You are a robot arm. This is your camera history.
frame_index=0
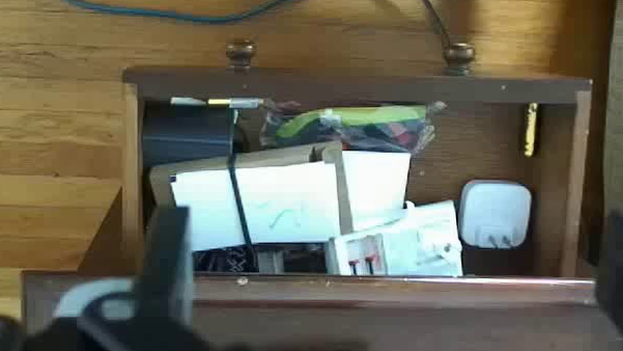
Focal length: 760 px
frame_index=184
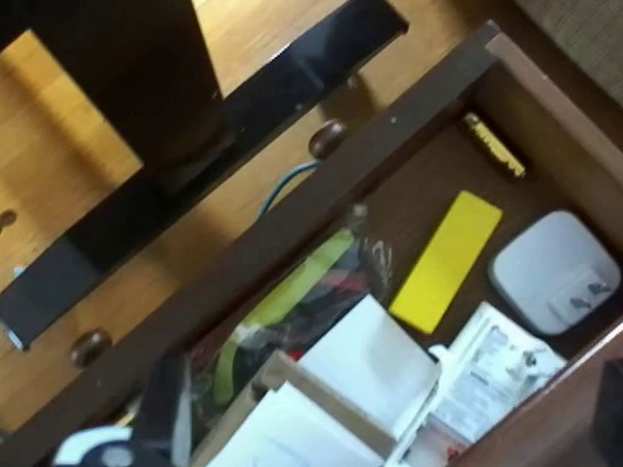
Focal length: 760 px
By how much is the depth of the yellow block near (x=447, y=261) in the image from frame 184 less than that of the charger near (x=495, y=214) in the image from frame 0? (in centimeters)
23.2 cm

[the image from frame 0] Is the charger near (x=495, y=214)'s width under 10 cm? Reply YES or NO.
YES

